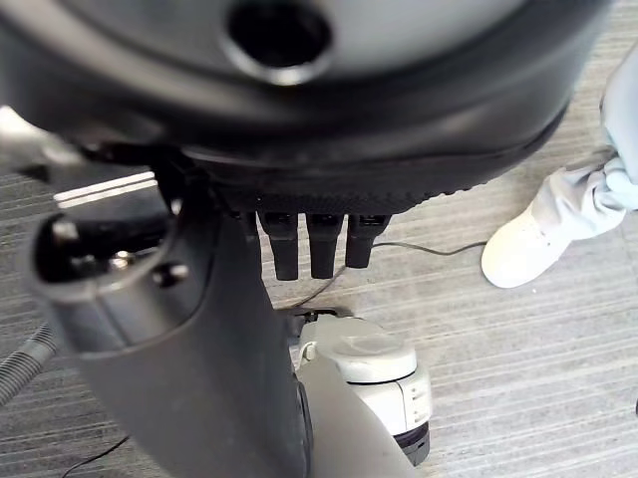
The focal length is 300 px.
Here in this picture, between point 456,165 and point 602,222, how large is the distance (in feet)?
2.27

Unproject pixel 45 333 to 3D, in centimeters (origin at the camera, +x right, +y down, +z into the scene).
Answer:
(-45.2, 13.9, 49.6)

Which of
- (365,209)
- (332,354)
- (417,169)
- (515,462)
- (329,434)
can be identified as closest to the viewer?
(417,169)

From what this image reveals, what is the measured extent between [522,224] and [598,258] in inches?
6.24

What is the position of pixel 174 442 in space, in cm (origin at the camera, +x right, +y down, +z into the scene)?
(-3.5, 4.8, 7.4)

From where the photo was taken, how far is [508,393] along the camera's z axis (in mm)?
582

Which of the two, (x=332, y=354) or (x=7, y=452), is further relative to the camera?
(x=7, y=452)

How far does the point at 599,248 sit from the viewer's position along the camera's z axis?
0.59 metres

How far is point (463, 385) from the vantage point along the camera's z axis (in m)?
0.59

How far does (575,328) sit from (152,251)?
2.502 ft

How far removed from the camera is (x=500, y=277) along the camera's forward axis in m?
0.59

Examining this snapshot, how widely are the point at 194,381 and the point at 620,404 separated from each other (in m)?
0.84

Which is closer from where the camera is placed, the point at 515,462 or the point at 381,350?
the point at 381,350

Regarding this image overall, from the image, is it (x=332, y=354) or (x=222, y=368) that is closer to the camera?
(x=222, y=368)

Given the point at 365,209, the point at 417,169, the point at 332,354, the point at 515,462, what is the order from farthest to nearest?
the point at 515,462, the point at 332,354, the point at 365,209, the point at 417,169

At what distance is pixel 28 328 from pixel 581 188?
1.14m

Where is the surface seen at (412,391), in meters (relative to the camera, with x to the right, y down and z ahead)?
(0.085, 0.130, 0.273)

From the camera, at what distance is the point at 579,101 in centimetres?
61.0

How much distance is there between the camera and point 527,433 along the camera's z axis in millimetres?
576

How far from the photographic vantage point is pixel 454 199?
61.3cm

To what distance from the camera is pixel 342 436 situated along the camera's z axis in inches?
7.27

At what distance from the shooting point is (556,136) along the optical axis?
606 millimetres

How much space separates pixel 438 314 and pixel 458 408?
0.18 m
